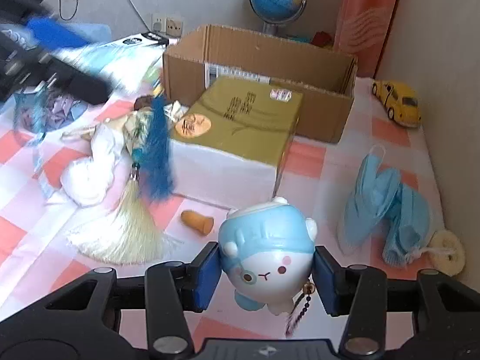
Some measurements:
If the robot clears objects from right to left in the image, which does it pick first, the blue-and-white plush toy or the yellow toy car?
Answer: the yellow toy car
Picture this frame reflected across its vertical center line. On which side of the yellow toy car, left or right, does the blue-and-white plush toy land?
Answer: right
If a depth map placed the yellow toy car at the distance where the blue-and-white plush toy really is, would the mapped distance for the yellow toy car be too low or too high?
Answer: too low
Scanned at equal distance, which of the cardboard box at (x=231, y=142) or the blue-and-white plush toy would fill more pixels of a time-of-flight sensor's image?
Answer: the cardboard box
